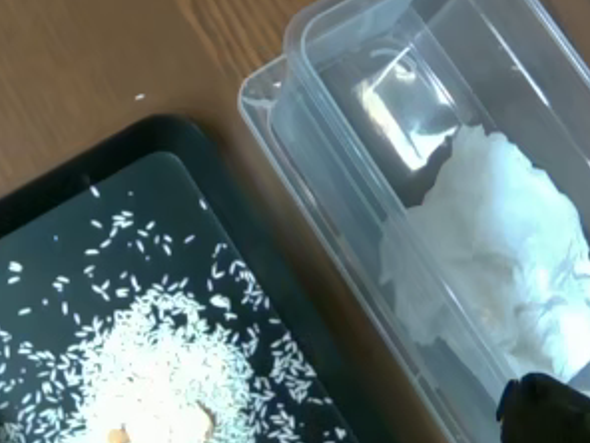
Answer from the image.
The camera is separated from point (335, 142) by 13 inches.
The range offset of point (377, 110) beyond point (10, 290) is 3 inches.
Measured in 3D, the distance from point (531, 240) to point (128, 224) is 9 inches.
Seen from the camera, point (323, 300) lies at a depth of 16 inches.
From the viewpoint of this photo, point (417, 16) is 16 inches away.
The camera is separated from point (531, 240) by 16 inches.
The distance from the camera to point (128, 224) is 15 inches.
